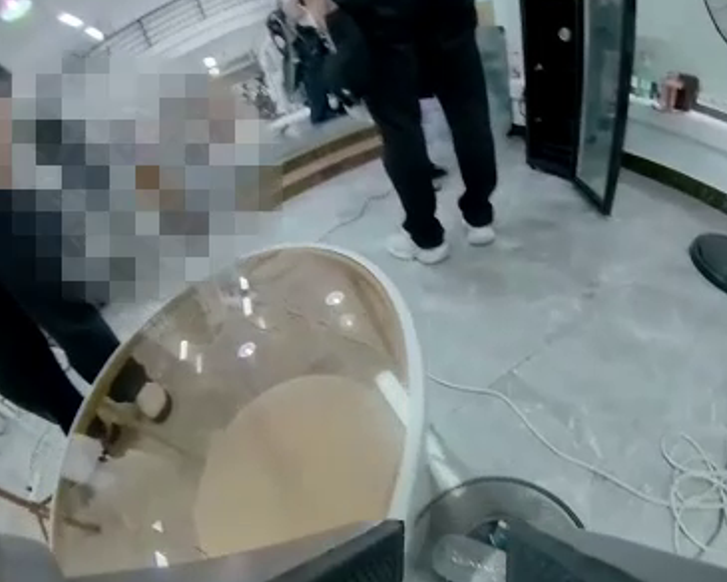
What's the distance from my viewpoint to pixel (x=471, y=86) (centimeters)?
87.7 cm
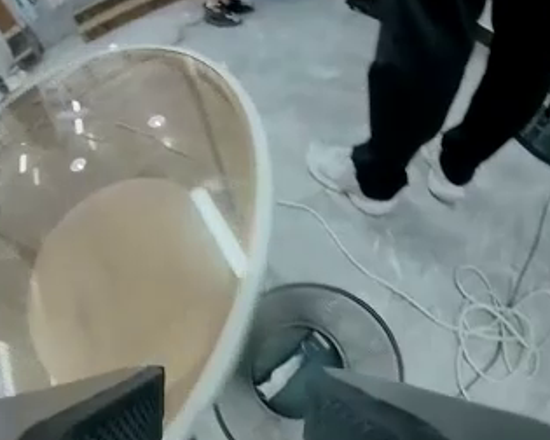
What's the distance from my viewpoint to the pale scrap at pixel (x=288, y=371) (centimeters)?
51.8 cm
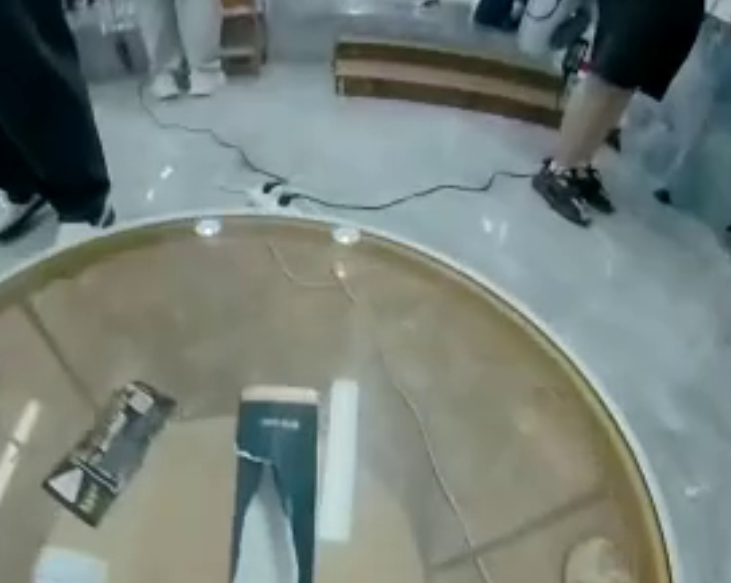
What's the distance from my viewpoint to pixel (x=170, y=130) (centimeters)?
165.3 cm
